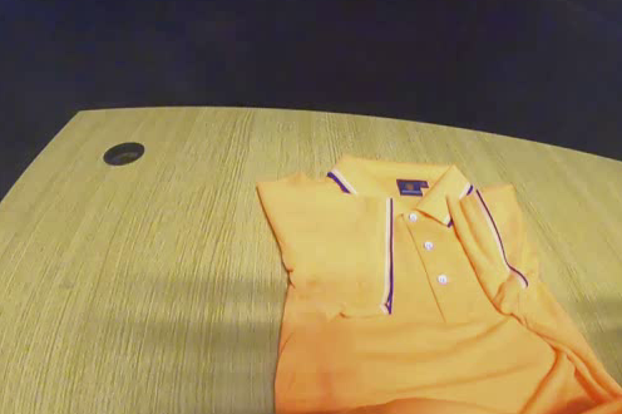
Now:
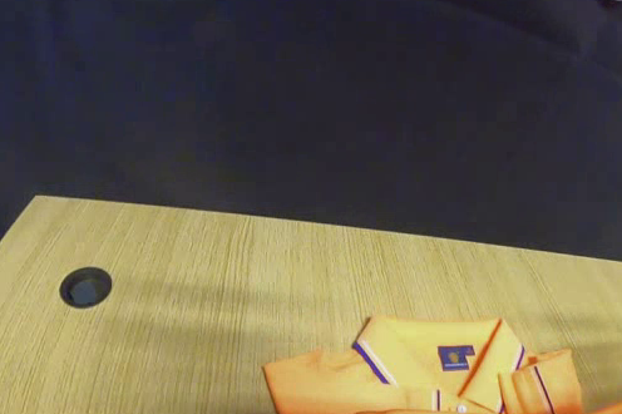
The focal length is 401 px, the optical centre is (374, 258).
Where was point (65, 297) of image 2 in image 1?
[107, 161]
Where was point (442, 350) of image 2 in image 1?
[400, 182]
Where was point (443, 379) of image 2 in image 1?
[399, 198]
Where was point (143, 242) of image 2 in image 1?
[167, 127]
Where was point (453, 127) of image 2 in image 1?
[398, 27]
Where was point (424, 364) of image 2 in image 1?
[383, 187]
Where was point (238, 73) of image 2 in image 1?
[240, 0]
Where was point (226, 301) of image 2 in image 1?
[232, 154]
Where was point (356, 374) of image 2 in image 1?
[327, 188]
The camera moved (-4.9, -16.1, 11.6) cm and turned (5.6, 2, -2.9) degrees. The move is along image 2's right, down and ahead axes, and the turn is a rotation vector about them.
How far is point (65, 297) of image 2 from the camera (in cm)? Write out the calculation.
Match in image 1: (107, 161)
Lens distortion: too large to triangulate
Depth ~ 30.7 cm
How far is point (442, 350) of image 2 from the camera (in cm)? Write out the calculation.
Match in image 1: (400, 182)
Lens distortion: too large to triangulate
Depth ~ 37.7 cm
